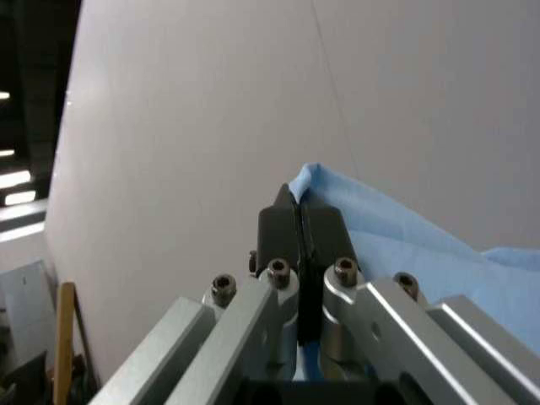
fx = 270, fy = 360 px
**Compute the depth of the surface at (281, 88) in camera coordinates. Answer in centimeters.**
61.2 centimetres

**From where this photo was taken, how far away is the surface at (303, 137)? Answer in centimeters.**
59.2 centimetres

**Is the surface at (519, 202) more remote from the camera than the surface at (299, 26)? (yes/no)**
No

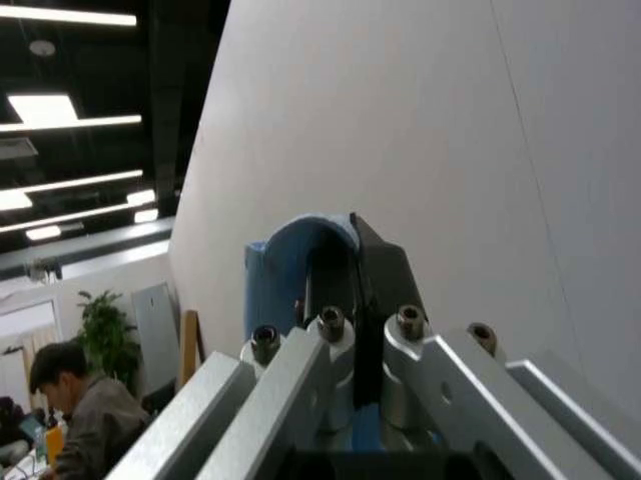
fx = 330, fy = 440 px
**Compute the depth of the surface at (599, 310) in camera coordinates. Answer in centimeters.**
47.5 centimetres

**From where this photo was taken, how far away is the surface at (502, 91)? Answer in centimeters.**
54.6 centimetres

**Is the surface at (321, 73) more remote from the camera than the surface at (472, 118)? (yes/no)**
Yes

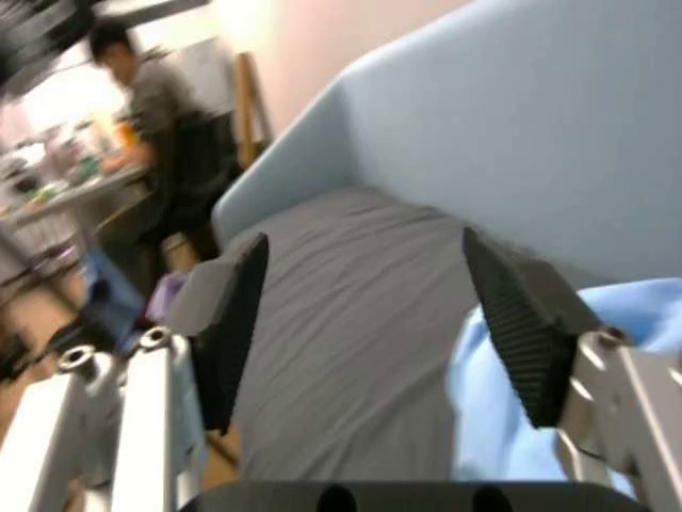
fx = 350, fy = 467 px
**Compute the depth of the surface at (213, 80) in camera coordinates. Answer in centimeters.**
454.6 centimetres

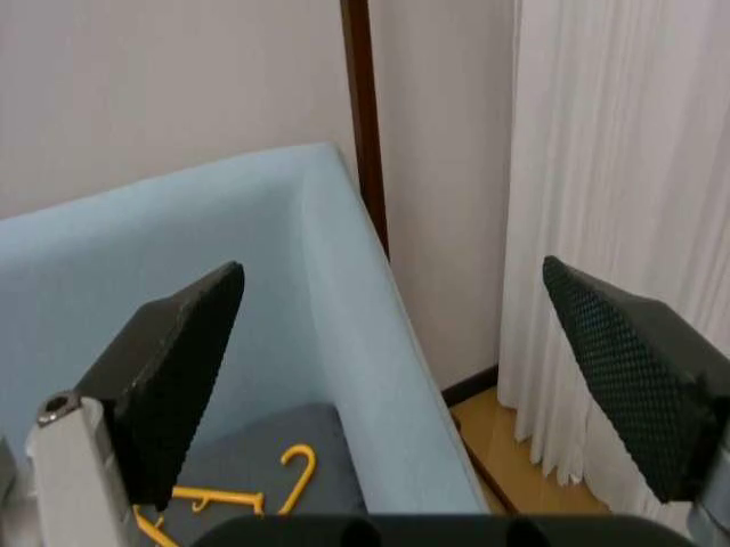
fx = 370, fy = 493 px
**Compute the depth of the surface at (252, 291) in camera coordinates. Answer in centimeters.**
67.0 centimetres

